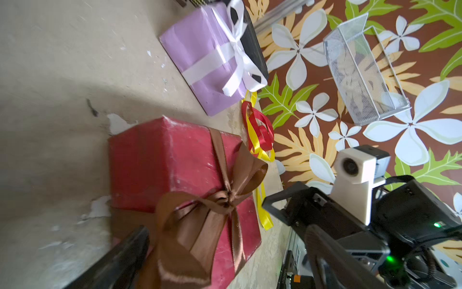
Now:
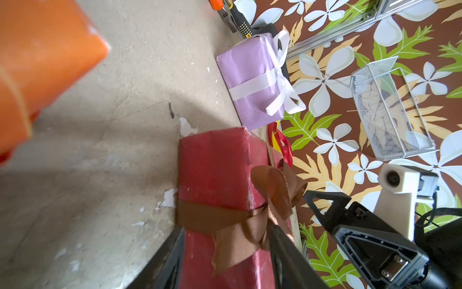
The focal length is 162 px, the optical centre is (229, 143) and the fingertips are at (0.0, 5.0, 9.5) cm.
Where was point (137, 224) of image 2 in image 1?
[50, 245]
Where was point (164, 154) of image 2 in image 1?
[86, 160]
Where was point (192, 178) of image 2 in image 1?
[121, 183]
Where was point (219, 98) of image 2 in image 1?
[169, 85]
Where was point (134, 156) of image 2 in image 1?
[33, 170]
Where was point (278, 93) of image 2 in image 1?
[233, 70]
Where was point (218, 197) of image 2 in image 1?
[146, 201]
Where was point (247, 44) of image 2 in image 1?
[189, 18]
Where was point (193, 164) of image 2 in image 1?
[121, 166]
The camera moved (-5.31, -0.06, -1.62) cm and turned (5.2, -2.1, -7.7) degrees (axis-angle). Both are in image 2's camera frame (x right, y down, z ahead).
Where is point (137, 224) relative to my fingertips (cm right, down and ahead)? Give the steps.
Same point in image 1: (50, 245)
Lens distortion: small
Without the rotation = (50, 245) rotated by (-5.2, 2.1, 7.7) degrees = (40, 236)
Parallax in x = 40 - 137 = -97 px
Pixels from centre = 40 - 229 = -189 px
Depth = (focal length × move right - pixels from centre × move ahead) / parallax = (162 × (-5.31) - (-189) × (-1.62)) / (-97) = (-860.22 - 306.18) / (-97) = -1166.4 / (-97) = 12.0 cm
Right of the camera ≈ -6.8 cm
Down from the camera ≈ 5.7 cm
Offset = (right, down, depth) - fingertips = (-6.8, 5.7, 12.0) - (0.0, 5.0, 9.5) = (-6.8, 0.7, 2.5) cm
Would closing now pinch that exact spot? no
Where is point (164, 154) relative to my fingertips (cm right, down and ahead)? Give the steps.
Same point in image 1: (86, 160)
Lens distortion: small
Without the rotation = (86, 160) rotated by (-5.2, 2.1, 7.7) degrees = (93, 156)
Parallax in x = 93 - 164 = -71 px
Pixels from centre = 93 - 229 = -136 px
Depth = (focal length × move right - pixels from centre × move ahead) / parallax = (162 × (-5.31) - (-136) × (-1.62)) / (-71) = (-860.22 - 220.32) / (-71) = -1080.54 / (-71) = 15.2 cm
Right of the camera = (x - centre x) × depth / focal length = (164 - 229) × 15.2 / 162 = -6.1 cm
Down from the camera = (y - centre y) × depth / focal length = (154 - 143) × 15.2 / 162 = 1.0 cm
Offset = (right, down, depth) - fingertips = (-6.1, 1.0, 15.2) - (0.0, 5.0, 9.5) = (-6.1, -4.0, 5.7) cm
Would closing now pinch that exact spot? no
